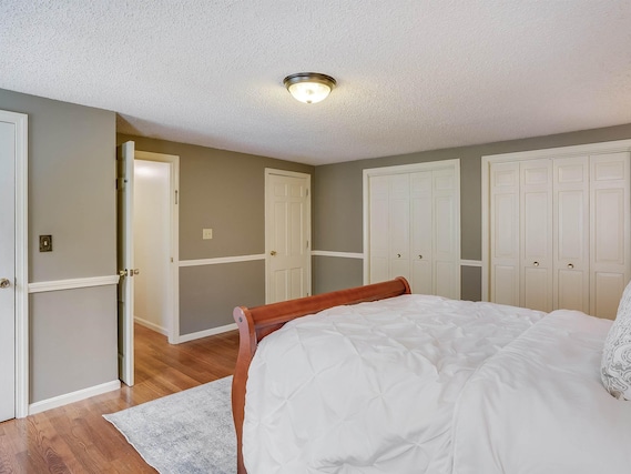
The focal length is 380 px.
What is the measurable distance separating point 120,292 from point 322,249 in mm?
3159

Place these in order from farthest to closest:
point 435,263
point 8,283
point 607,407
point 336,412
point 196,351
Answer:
point 435,263, point 196,351, point 8,283, point 336,412, point 607,407

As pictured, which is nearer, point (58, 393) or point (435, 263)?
point (58, 393)

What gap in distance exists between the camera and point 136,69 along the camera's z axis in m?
2.24

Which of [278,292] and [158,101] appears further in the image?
[278,292]

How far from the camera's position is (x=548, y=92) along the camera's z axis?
263 centimetres

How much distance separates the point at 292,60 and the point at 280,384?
5.62 ft

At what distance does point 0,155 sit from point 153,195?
80.2 inches

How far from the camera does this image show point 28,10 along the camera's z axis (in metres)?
1.63

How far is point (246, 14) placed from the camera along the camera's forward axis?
167 cm

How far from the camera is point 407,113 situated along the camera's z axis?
314 cm

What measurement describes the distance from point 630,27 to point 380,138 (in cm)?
238

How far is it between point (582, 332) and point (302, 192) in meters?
4.31

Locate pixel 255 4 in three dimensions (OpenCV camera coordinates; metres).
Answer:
(-0.25, -0.98, 1.59)

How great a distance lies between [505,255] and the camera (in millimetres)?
4183

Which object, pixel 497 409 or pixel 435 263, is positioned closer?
pixel 497 409

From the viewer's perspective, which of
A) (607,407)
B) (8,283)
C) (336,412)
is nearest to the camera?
(607,407)

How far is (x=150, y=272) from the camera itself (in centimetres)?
470

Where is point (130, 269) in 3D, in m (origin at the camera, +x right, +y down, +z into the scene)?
(-1.53, 0.27, 3.11)

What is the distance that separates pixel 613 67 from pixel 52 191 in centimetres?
376

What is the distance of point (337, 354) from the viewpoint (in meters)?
1.60

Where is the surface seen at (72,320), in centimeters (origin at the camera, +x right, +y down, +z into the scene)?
(-183, 63, 284)

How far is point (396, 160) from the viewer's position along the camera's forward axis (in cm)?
497
